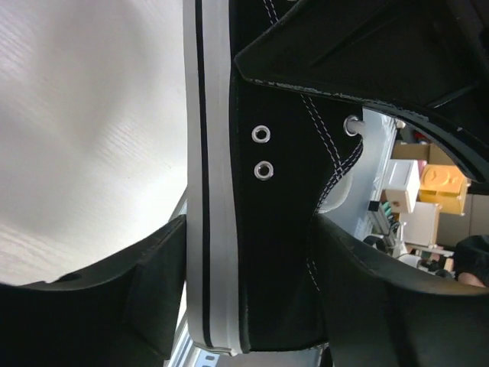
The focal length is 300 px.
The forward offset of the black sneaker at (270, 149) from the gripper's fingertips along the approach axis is 14 mm.
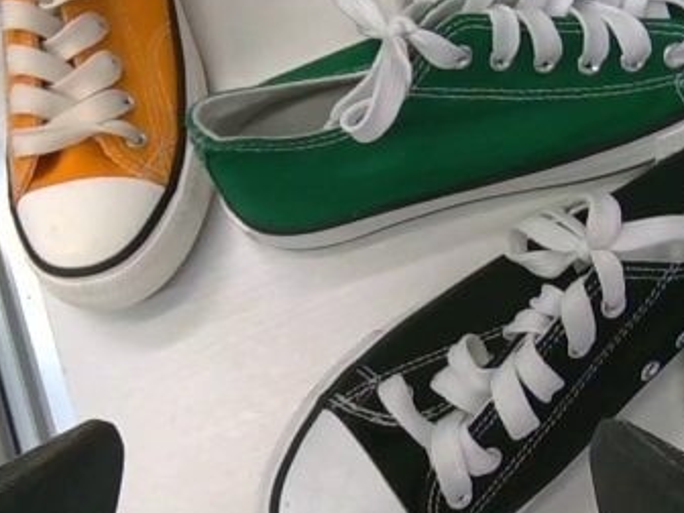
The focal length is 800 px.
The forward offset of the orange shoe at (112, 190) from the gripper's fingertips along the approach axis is 171 mm.
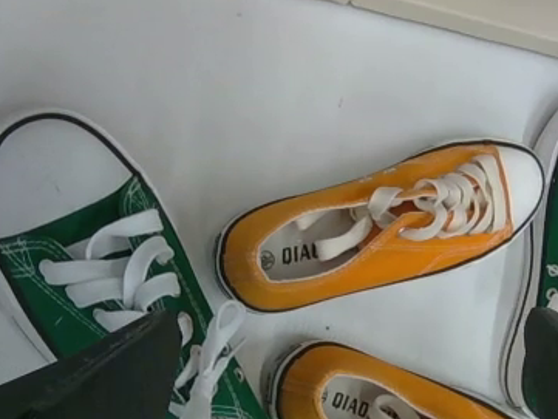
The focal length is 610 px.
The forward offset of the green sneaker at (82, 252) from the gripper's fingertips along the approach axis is 102 mm.
